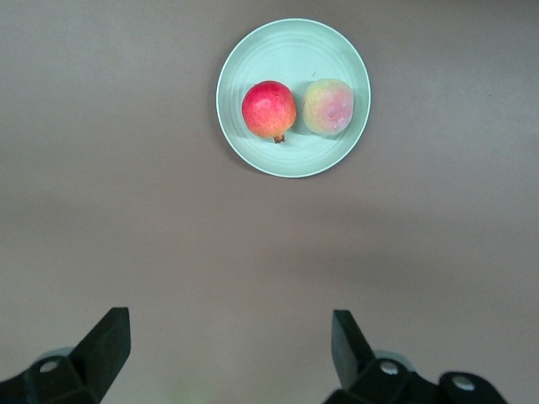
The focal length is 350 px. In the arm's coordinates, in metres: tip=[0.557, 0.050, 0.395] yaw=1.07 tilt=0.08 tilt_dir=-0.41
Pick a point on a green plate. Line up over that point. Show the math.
Green plate: pixel (294, 52)
Spot straight below the gripper: (245, 181)
Offset right in the picture ≈ 0.077 m
Offset up in the picture ≈ 0.193 m
Picture right, in the arm's axes = (cos(yaw), sin(yaw)) = (cos(1.07), sin(1.07)) = (0.480, 0.877)
Picture up, in the arm's axes = (-sin(yaw), cos(yaw)) = (-0.877, 0.480)
Move = offset right × picture right + offset up × picture up = 0.077 × (0.480, 0.877) + 0.193 × (-0.877, 0.480) = (-0.132, 0.160) m
New position = tip + move = (0.557, 0.050) + (-0.132, 0.160) = (0.425, 0.210) m
Length of the move = √((-0.132)² + 0.160²) = 0.207 m
Lined up already (within 0.02 m)? 0.207 ≥ 0.02, so no
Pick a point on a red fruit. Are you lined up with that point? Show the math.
Red fruit: pixel (269, 106)
Spot straight below the gripper: (245, 181)
Offset right in the picture ≈ 0.035 m
Offset up in the picture ≈ 0.113 m
Picture right, in the arm's axes = (cos(yaw), sin(yaw)) = (cos(1.07), sin(1.07)) = (0.480, 0.877)
Picture up, in the arm's axes = (-sin(yaw), cos(yaw)) = (-0.877, 0.480)
Move = offset right × picture right + offset up × picture up = 0.035 × (0.480, 0.877) + 0.113 × (-0.877, 0.480) = (-0.082, 0.085) m
New position = tip + move = (0.557, 0.050) + (-0.082, 0.085) = (0.475, 0.135) m
Length of the move = √((-0.082)² + 0.085²) = 0.118 m
Lined up (within 0.02 m)? 0.118 ≥ 0.02, so no
